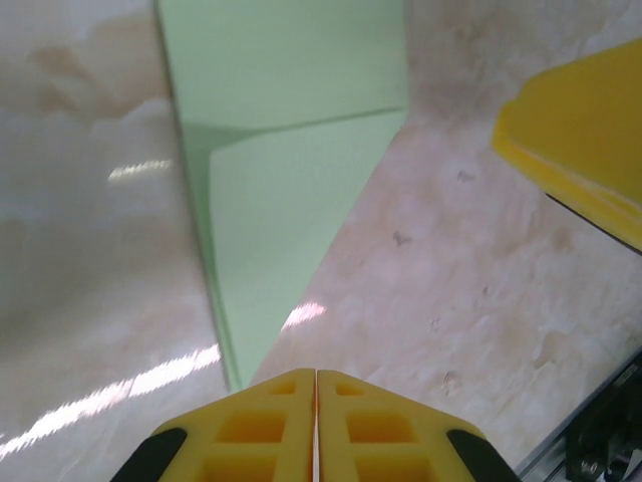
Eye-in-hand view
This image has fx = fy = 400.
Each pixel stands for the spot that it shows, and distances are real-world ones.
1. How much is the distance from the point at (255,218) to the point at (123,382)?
0.069 m
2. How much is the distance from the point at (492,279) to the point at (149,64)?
0.205 m
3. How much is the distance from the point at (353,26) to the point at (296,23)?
0.026 m
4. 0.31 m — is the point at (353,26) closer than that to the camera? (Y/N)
Y
